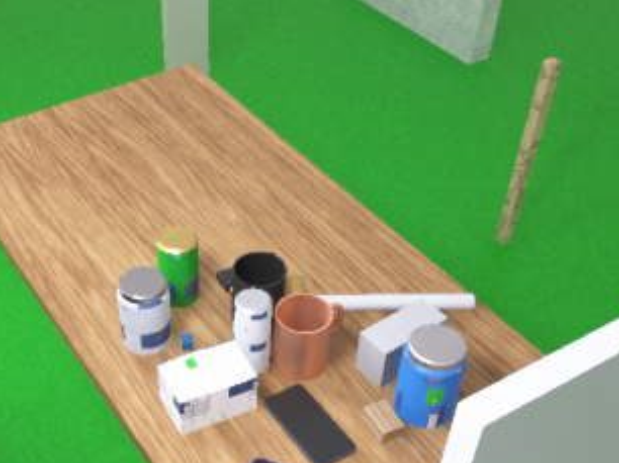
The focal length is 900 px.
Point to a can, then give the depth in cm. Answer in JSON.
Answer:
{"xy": [179, 263], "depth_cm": 135.9}

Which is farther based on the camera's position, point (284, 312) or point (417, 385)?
point (284, 312)

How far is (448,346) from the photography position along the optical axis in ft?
3.965

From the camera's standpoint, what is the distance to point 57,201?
5.319 feet

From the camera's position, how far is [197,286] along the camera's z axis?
4.646 feet

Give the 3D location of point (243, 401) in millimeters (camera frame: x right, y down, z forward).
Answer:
(-91, 239, 1247)

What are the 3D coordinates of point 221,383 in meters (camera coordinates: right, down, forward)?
(-0.119, 0.208, 1.213)

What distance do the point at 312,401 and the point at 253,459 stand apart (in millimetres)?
134

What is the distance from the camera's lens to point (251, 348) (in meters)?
1.279

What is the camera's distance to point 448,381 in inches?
47.30

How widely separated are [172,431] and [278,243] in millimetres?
444

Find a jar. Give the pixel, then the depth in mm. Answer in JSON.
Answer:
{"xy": [144, 310], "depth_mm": 1271}

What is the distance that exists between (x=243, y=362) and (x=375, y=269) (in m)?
0.361

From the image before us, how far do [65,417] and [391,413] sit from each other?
125.8 centimetres

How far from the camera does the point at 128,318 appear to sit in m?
1.288

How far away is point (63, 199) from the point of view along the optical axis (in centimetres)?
162.7

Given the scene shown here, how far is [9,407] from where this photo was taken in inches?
88.73
